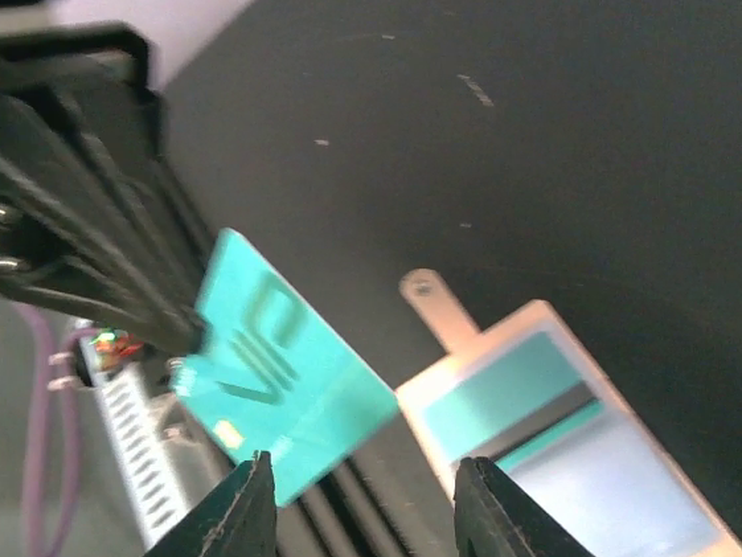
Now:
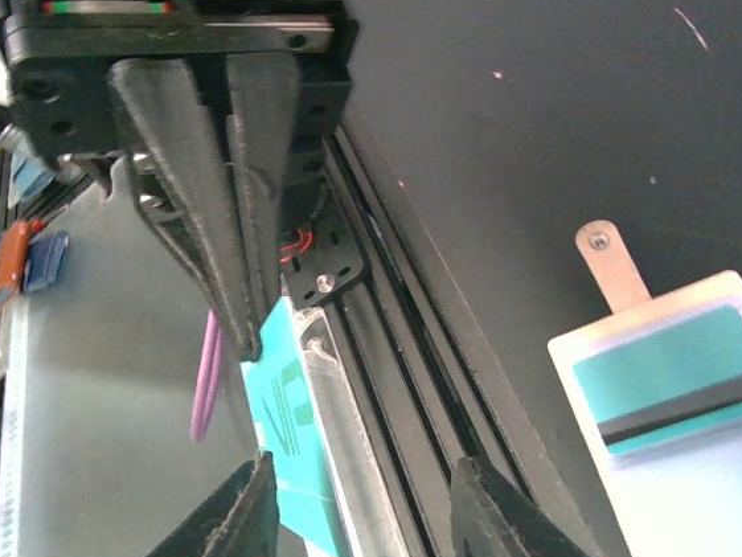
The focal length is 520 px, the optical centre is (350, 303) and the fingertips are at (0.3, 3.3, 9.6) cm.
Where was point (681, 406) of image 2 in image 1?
[521, 430]
